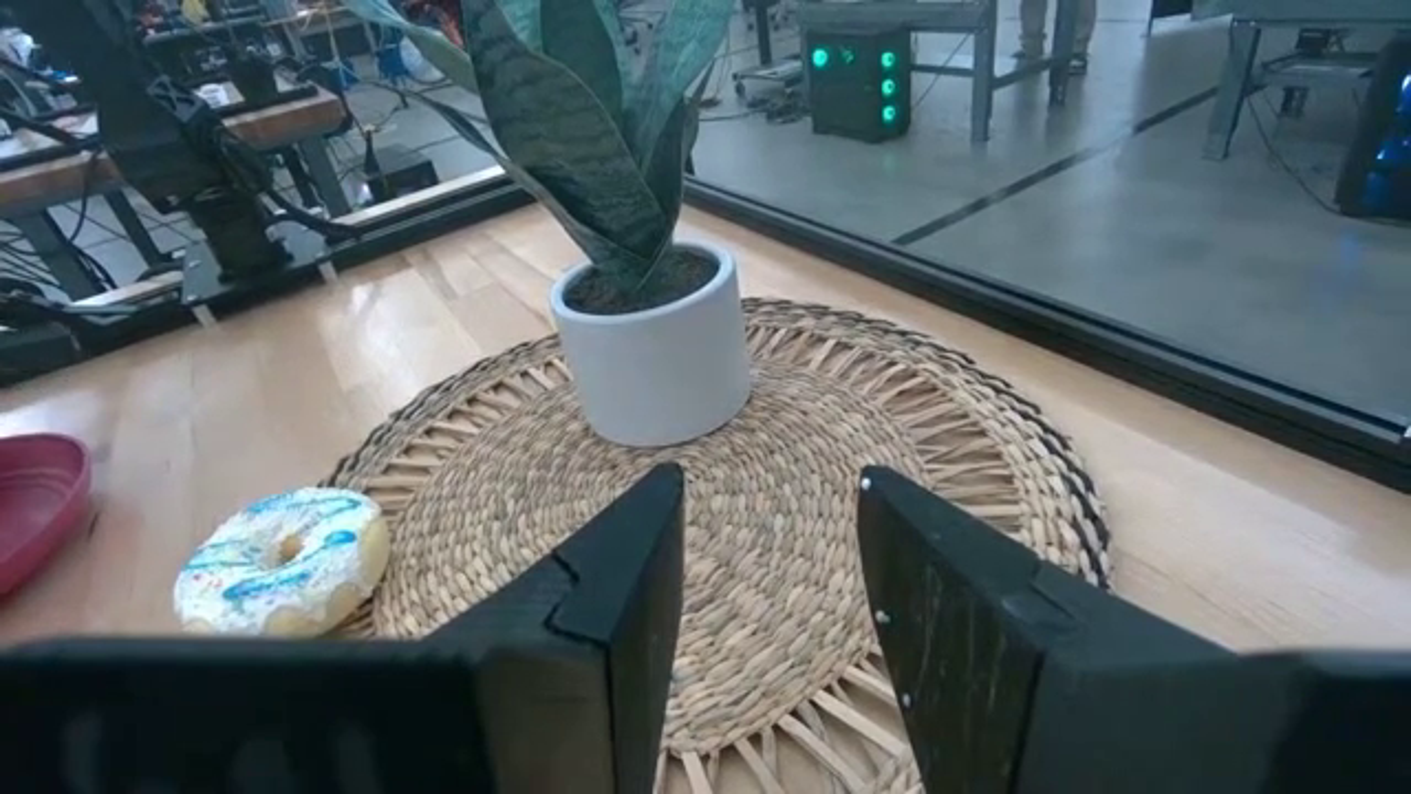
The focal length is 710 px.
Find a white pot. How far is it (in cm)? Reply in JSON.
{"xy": [658, 360], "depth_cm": 33.9}
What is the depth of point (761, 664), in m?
0.251
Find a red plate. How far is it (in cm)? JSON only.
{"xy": [47, 477], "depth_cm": 43.6}
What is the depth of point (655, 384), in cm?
34.7
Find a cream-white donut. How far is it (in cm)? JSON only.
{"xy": [281, 574], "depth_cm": 29.0}
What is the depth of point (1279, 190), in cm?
209.3
